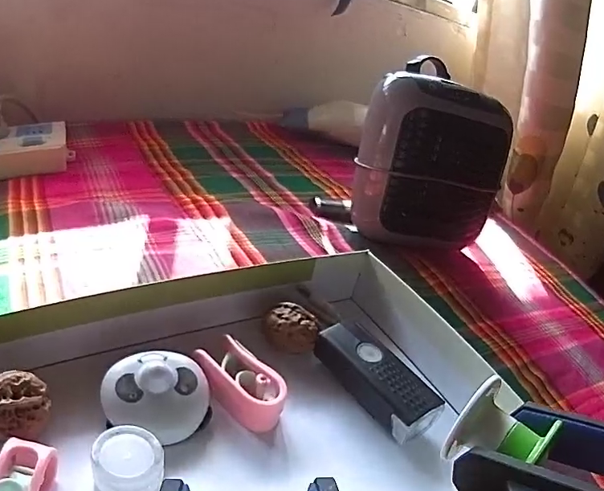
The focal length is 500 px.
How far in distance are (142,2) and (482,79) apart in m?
0.412

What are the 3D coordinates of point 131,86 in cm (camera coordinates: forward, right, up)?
(51.8, -18.3, 18.7)

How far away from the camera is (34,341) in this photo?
196 millimetres

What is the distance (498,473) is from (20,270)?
0.888 ft

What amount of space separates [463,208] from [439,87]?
0.095m

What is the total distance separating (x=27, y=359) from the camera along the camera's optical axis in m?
0.197

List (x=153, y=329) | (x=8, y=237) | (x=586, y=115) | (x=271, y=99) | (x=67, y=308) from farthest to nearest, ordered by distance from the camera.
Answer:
(x=586, y=115) > (x=271, y=99) > (x=8, y=237) > (x=153, y=329) > (x=67, y=308)

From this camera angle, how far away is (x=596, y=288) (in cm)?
96.5

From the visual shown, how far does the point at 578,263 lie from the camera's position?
918mm

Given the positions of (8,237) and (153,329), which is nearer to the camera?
(153,329)

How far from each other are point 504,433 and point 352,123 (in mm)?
462

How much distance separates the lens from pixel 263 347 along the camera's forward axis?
0.249 m

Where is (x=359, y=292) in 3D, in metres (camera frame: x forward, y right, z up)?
(0.298, 0.035, -0.028)

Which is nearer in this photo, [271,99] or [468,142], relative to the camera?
[468,142]

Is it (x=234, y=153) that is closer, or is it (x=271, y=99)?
(x=234, y=153)

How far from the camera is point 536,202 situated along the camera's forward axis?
546 mm

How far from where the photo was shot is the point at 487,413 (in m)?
0.145

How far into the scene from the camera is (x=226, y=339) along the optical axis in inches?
8.81

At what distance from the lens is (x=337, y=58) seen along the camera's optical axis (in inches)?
24.18

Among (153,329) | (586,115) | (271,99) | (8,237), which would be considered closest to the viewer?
(153,329)

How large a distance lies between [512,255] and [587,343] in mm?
121

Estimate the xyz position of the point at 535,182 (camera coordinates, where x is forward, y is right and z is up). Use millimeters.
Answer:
(533, 270, 86)

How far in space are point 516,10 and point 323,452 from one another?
0.567 meters
